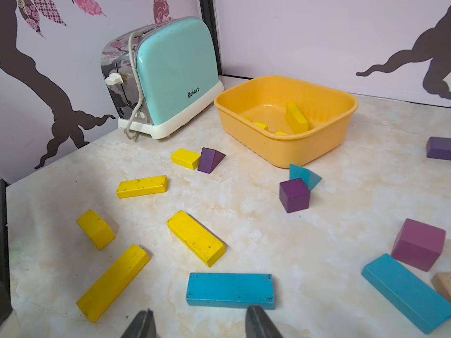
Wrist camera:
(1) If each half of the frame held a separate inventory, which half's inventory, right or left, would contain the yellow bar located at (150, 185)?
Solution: left
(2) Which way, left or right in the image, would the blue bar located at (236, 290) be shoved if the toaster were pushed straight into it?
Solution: right
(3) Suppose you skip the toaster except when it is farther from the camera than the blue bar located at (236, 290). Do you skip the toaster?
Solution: no
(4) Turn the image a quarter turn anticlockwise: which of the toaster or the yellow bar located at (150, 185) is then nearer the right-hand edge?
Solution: the yellow bar
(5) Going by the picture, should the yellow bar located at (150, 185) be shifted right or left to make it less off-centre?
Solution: right
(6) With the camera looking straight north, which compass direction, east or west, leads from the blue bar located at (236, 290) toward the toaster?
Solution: west
